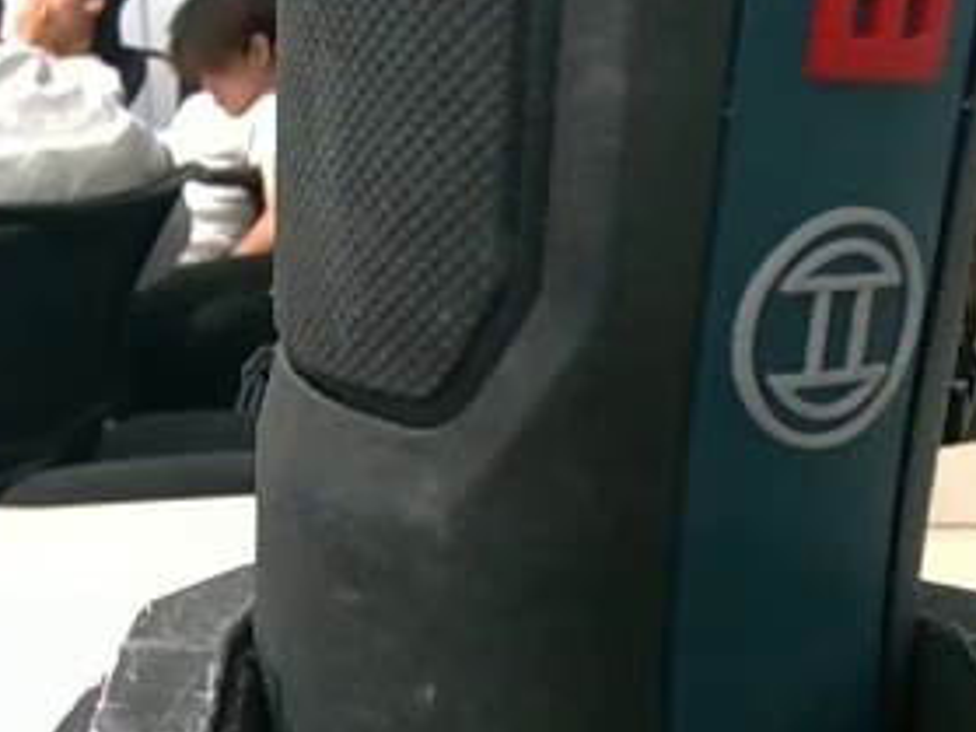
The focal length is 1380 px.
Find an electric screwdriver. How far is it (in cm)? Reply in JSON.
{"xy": [624, 239], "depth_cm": 6.0}
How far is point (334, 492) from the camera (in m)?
0.067
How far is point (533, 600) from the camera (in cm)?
6.4
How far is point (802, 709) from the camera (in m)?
0.070
